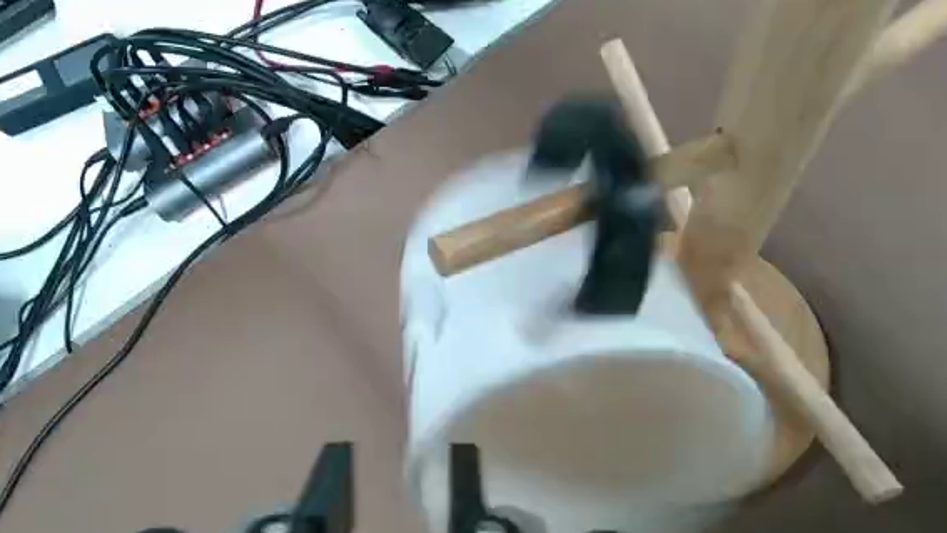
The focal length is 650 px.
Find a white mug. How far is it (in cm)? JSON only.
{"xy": [610, 423], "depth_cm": 19.1}
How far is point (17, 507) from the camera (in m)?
0.410
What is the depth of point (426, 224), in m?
0.201
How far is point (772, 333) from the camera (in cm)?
22.3
